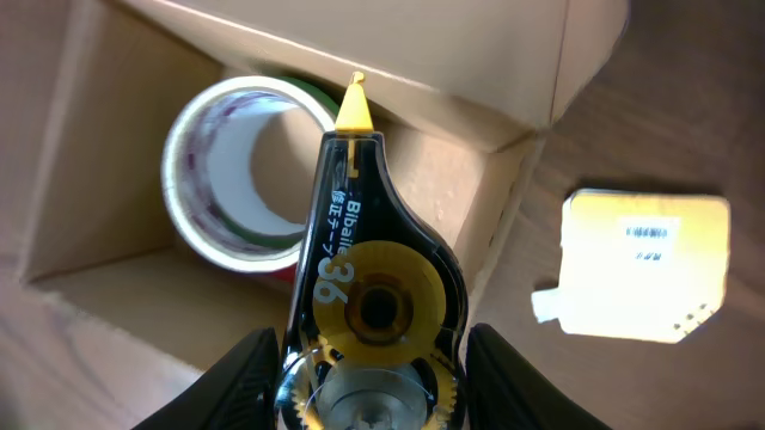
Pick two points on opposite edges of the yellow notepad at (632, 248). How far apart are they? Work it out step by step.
Actual size ≈ 8.0 cm
Edge pixels: (624, 337), (638, 194)
Size in pixels = √((638 − 624)² + (337 − 194)²) = 144 px
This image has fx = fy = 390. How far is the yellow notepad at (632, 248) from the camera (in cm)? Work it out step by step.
Distance from the camera = focal length × actual size / size in pixels = 390 × 8.0 / 144 = 21.7 cm
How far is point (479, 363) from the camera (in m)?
0.073
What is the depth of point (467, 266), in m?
0.220
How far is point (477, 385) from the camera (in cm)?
7.2
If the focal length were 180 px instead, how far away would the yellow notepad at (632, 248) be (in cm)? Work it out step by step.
Distance from the camera = focal length × actual size / size in pixels = 180 × 8.0 / 144 = 10.0 cm
